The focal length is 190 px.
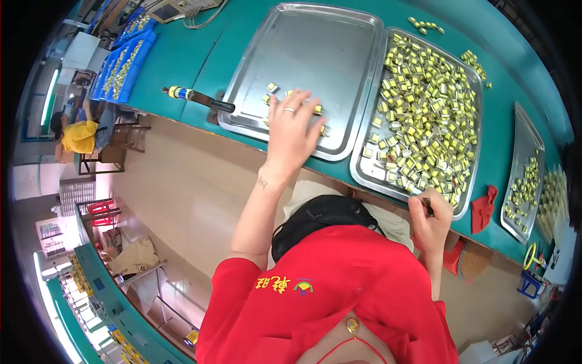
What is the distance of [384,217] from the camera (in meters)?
0.444

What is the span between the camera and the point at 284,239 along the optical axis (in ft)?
1.489

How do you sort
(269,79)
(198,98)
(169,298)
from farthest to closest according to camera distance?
(169,298) → (269,79) → (198,98)

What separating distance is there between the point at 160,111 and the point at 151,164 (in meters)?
1.324

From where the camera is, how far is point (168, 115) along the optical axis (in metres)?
0.418

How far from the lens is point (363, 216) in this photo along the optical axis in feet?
1.314

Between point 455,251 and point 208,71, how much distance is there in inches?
49.75

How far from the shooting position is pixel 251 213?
12.52 inches

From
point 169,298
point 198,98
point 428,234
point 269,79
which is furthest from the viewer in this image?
point 169,298

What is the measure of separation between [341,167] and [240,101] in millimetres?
259

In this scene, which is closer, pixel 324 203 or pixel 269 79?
pixel 269 79

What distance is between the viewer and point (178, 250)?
4.429ft

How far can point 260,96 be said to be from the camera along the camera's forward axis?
1.186 ft

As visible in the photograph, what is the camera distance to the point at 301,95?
288 millimetres

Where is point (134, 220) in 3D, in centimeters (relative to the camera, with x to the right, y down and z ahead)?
(-194.1, 42.2, 154.7)

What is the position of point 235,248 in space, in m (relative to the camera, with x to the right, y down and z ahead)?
(-0.121, 0.125, 0.340)

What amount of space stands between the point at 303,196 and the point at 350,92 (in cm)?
29.5

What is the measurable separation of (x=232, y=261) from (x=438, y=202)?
345mm

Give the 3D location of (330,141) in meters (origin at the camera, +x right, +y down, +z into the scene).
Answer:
(0.064, -0.085, 0.354)

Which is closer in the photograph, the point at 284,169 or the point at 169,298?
the point at 284,169

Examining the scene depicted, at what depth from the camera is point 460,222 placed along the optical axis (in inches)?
11.41

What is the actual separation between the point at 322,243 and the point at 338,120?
0.756 ft

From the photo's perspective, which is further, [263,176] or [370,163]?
[370,163]
